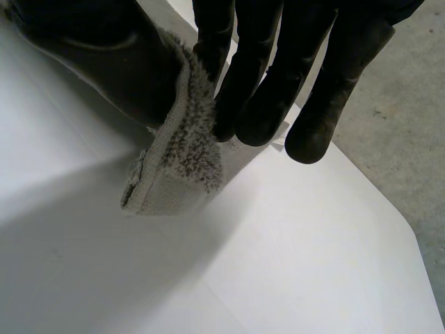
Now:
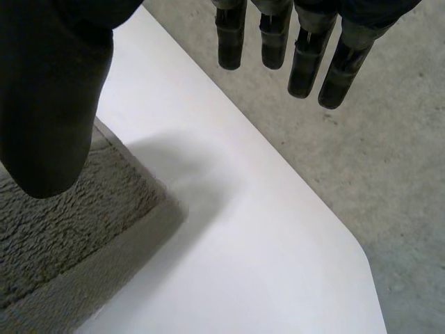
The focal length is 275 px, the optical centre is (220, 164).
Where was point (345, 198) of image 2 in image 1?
[393, 182]
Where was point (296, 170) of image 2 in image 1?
[350, 158]
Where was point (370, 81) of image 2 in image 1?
[416, 83]
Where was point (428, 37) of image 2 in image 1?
out of view
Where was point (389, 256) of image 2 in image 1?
[434, 232]
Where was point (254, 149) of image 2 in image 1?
hidden
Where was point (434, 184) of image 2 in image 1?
out of view
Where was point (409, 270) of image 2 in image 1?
out of view
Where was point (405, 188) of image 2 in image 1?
out of view
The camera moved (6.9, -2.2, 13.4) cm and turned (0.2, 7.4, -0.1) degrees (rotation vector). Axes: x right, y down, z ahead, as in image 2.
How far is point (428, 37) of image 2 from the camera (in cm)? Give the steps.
Same point in image 1: out of view, so can't triangulate
Estimated depth: about 40.0 cm
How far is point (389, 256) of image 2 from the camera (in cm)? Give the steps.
Same point in image 1: (434, 232)
Lens distortion: small
Corrected for the turn = (434, 232) rotated by (-0.2, -7.4, 0.1) degrees = (382, 228)
Disparity in y = 228 - 256 = -28 px
Pixels from centre = 228 - 164 = 64 px
Depth = (focal length * move down - pixels from centre * move ahead) / disparity = (275 * (-2.2) - 64 * 13.4) / (-28) = (-605 - 857.6) / (-28) = -1462.6 / (-28) = 52.2 cm
